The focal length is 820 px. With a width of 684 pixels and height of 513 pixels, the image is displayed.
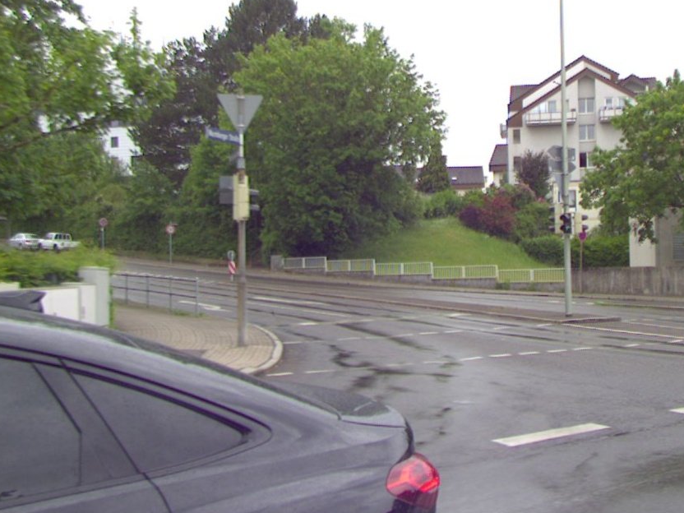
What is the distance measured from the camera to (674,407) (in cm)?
882

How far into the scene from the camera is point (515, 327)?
757 inches

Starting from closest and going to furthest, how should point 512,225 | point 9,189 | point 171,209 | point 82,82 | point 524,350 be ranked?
point 524,350
point 82,82
point 9,189
point 171,209
point 512,225

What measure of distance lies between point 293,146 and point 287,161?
939mm

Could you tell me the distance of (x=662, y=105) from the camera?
37.7 m

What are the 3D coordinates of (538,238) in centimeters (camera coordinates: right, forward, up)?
(1524, 6258, 134)

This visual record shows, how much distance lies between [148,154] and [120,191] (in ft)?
13.0

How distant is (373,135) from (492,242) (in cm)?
1773

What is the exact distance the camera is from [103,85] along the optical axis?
635 inches

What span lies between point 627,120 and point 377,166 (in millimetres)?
14728

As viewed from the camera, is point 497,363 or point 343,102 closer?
point 497,363

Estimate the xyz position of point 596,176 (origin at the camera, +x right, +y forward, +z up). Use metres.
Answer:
(12.47, 39.42, 3.77)

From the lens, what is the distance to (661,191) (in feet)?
122

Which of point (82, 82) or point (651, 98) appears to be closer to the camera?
point (82, 82)

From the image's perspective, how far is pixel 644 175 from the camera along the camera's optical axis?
37497 mm

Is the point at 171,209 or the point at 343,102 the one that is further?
the point at 171,209

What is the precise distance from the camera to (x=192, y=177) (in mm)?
59916

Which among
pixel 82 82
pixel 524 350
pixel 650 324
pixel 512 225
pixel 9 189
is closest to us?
pixel 524 350

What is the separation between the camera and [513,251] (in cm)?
6071

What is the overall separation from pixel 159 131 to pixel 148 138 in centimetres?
180

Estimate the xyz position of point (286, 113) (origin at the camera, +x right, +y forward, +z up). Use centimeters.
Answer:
(-382, 5737, 960)

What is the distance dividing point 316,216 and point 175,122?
2708 centimetres

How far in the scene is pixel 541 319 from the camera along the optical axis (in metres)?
21.4
